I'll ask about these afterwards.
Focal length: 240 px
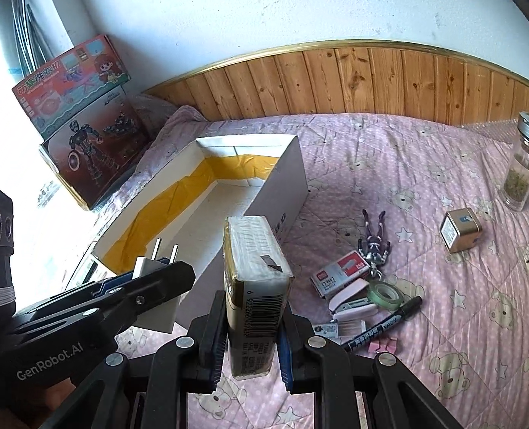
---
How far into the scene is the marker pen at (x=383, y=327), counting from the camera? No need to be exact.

216mm

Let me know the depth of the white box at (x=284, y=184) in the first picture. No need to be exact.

324mm

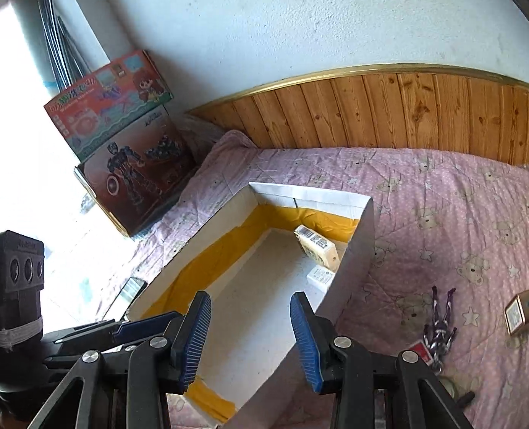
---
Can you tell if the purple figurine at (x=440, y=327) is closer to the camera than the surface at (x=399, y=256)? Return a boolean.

true

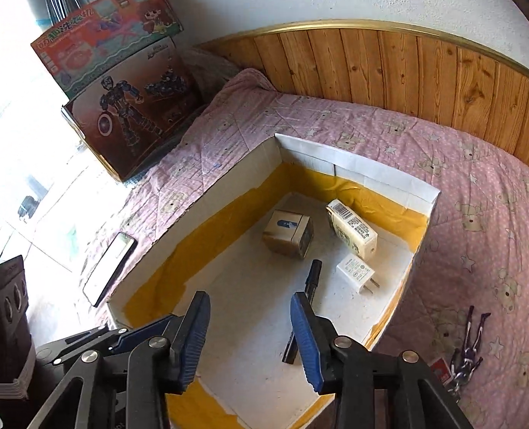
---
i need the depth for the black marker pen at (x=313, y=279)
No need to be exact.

274mm

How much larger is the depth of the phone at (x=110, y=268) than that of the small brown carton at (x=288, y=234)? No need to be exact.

121mm

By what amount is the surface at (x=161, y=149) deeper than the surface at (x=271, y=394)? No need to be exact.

475mm

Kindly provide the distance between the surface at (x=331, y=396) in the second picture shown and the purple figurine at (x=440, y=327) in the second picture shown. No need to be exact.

160mm

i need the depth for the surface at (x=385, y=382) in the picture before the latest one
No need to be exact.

58mm

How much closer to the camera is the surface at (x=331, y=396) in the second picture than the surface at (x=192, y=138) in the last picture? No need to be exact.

423mm

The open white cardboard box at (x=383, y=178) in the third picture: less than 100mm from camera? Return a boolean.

false

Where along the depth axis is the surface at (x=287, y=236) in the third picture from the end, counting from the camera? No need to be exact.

365mm

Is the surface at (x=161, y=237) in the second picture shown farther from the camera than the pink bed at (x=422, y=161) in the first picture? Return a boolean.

true

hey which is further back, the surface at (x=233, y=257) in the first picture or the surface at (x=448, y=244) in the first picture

the surface at (x=448, y=244) in the first picture

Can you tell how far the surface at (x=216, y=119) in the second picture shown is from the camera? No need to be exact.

850mm

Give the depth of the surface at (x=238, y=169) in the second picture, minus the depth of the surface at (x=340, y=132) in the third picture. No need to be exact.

304mm

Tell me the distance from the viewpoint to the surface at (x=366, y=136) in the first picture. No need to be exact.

519mm

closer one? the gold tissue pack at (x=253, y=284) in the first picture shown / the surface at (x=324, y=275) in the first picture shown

the gold tissue pack at (x=253, y=284) in the first picture shown

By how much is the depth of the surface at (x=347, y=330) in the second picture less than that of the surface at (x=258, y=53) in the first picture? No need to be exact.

318mm

